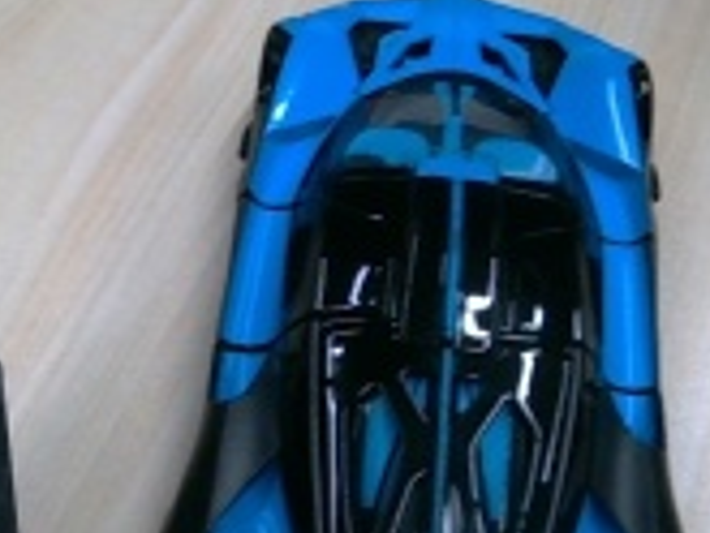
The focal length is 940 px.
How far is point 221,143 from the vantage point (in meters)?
0.181

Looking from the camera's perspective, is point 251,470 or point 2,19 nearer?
point 251,470

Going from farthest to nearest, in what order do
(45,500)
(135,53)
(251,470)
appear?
(135,53), (45,500), (251,470)

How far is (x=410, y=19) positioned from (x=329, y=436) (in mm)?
87

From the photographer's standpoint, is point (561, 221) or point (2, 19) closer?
point (561, 221)

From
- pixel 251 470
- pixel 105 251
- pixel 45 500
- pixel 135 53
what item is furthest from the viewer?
pixel 135 53

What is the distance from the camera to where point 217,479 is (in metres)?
0.114

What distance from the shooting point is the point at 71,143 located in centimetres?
18.0

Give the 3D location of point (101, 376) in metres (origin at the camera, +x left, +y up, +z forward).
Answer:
(0.042, -0.018, 0.152)

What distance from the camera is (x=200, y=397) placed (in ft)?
0.493

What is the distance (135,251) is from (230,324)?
1.60 inches

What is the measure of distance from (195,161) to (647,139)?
0.081 m

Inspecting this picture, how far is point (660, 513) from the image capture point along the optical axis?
114 millimetres

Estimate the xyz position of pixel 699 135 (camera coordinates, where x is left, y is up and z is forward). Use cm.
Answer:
(-6.7, 2.5, 18.7)

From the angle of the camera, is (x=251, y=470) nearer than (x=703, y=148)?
Yes

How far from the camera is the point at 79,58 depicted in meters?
0.192

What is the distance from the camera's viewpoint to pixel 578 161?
15.1 centimetres

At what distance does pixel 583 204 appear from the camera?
144 millimetres

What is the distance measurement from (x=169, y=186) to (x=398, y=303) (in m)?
0.067

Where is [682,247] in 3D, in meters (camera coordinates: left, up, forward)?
(-0.059, 0.003, 0.171)

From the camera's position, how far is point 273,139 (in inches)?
5.93

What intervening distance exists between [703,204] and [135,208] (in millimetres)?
105
